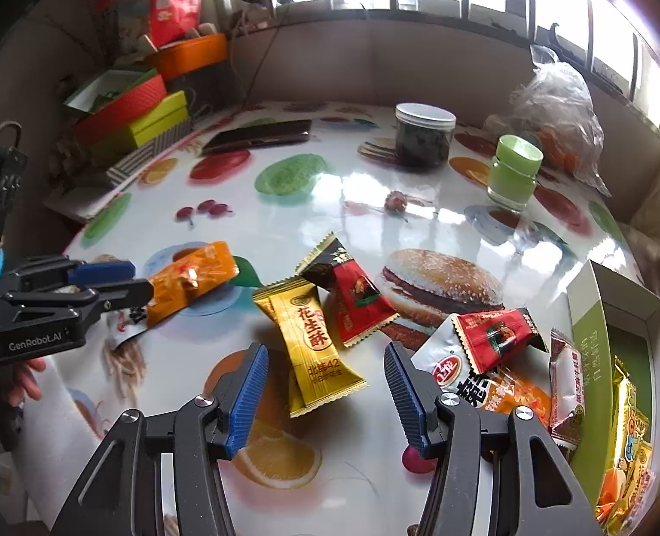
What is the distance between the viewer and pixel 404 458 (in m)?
0.100

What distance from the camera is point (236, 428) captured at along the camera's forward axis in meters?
0.068

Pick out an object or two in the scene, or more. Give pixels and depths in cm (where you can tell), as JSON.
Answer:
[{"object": "yellow candy", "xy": [312, 344], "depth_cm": 12.1}, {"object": "green box", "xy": [591, 331]}]

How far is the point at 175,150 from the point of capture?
1.241ft

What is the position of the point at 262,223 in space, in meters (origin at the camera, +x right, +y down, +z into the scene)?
(-0.057, -0.038, 0.216)

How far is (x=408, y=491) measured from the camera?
8.8cm

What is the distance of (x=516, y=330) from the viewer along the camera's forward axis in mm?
120

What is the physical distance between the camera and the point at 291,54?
43.6 cm

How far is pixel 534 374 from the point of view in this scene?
0.116 meters

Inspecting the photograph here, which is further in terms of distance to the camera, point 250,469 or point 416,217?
point 416,217

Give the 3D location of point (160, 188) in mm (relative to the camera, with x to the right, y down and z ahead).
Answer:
(-221, -107, 285)

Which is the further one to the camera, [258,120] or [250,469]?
[258,120]

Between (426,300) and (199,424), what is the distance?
142 millimetres

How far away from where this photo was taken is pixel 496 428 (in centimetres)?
6.1

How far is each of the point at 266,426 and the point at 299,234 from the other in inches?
5.50

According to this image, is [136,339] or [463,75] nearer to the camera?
[136,339]

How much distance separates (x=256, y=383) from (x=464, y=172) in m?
0.296

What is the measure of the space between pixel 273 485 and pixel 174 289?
140mm
